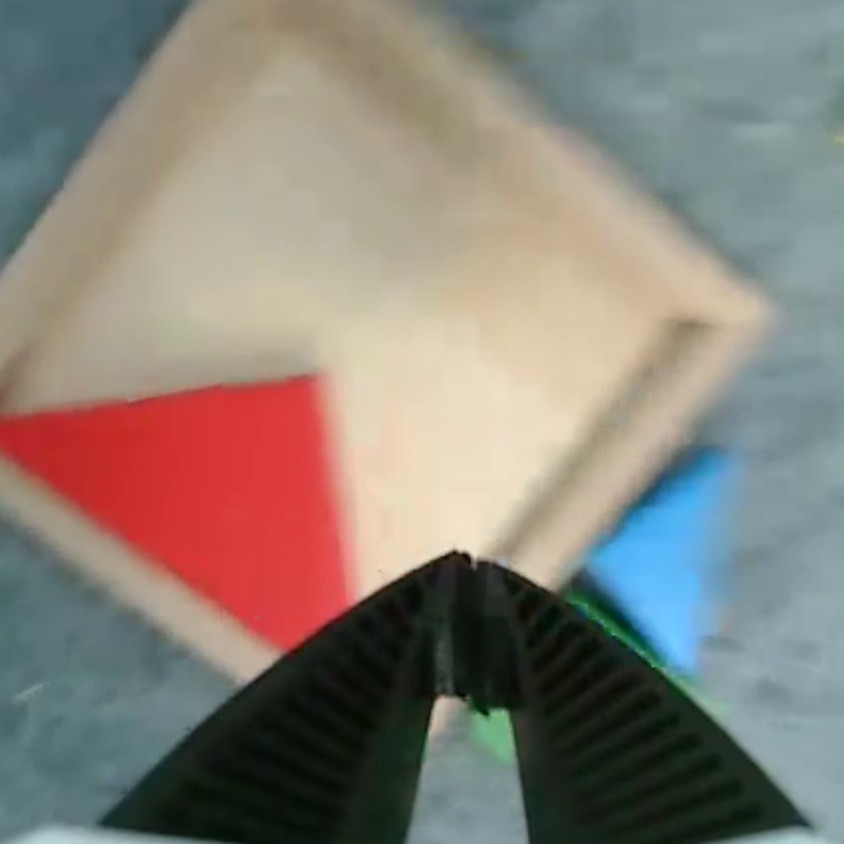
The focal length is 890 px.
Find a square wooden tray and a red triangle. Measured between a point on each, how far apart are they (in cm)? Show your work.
Square wooden tray: pixel (316, 189), depth ~ 17.2 cm
Red triangle: pixel (211, 477), depth ~ 17.3 cm
Gap in the image plane ~ 5.9 cm
Depth gap = 17.3 - 17.2 = 0.1 cm
Distance = sqrt(gap in the image plane**2 + depth gap**2) = sqrt(5.9**2 + 0.1**2) = 5.9 cm
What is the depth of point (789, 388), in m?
0.182
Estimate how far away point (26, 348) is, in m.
0.172
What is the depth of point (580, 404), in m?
0.179
